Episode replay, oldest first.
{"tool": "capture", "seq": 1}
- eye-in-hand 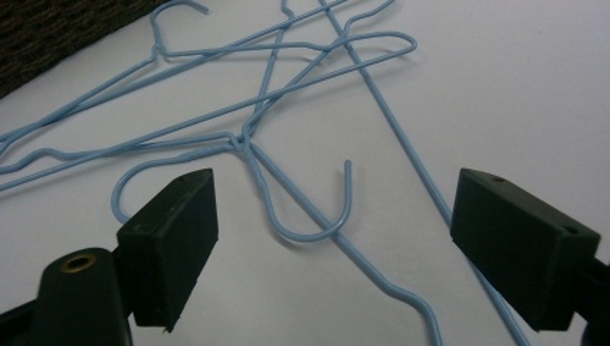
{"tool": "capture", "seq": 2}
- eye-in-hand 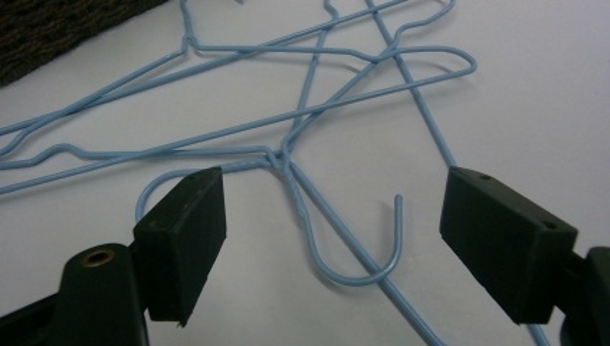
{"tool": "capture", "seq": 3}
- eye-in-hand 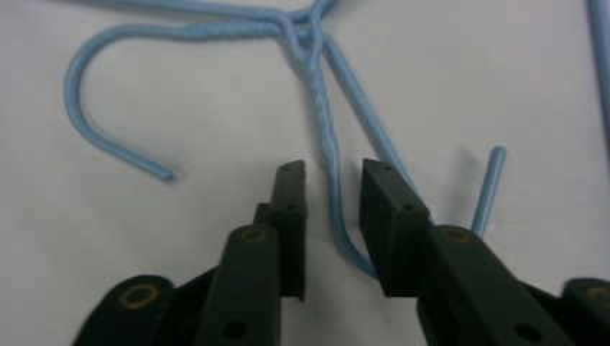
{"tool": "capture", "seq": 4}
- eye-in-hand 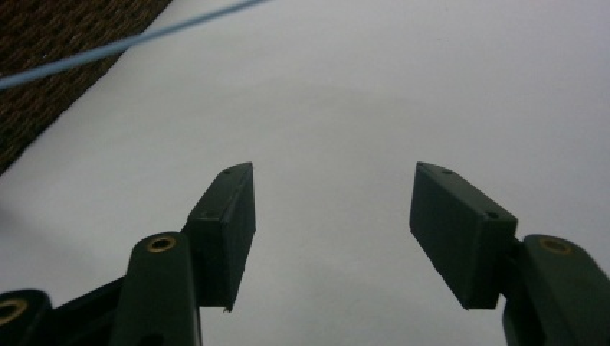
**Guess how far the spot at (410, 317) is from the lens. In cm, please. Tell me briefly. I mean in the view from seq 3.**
Depth: 11.0 centimetres.

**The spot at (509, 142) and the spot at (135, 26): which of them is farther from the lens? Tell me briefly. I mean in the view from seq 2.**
The spot at (135, 26) lies farther out.

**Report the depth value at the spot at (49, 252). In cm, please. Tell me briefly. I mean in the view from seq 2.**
18.3 centimetres from the camera.

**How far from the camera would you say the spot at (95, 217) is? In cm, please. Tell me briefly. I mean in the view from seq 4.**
It's 25.3 centimetres away.

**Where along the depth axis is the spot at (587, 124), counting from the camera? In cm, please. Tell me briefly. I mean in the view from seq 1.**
That's 20.9 centimetres.

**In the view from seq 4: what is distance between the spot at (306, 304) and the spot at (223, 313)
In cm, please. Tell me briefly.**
Approximately 5.2 centimetres.

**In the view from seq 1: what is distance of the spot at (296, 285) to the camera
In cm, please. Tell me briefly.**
That's 17.0 centimetres.

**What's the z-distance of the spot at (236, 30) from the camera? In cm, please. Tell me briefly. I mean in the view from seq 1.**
29.9 centimetres.

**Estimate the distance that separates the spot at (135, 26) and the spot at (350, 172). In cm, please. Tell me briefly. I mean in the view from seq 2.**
Looks like 24.1 centimetres.

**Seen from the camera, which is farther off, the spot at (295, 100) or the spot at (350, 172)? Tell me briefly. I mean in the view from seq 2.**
That would be the spot at (295, 100).

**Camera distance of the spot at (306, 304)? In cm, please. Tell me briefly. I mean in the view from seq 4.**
Roughly 18.1 centimetres.

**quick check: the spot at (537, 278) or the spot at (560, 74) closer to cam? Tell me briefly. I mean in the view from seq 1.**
The spot at (537, 278) is nearer the lens.

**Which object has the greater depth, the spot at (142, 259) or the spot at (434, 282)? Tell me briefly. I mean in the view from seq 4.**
The farther one is the spot at (434, 282).

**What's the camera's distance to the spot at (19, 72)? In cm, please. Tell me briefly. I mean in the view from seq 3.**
I'd estimate 12.1 centimetres.

